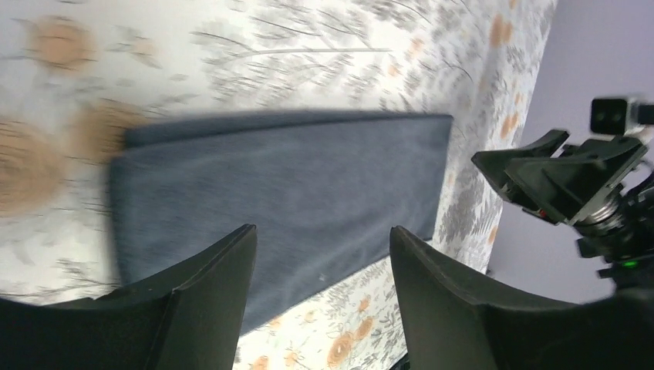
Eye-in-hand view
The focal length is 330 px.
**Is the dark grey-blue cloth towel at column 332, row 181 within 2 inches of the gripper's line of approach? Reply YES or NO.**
NO

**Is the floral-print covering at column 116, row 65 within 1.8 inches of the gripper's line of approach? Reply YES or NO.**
NO

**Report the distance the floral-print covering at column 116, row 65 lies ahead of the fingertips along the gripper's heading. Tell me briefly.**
2.1 inches or so.

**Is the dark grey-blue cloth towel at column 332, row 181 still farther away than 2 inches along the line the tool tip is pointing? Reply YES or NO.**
YES

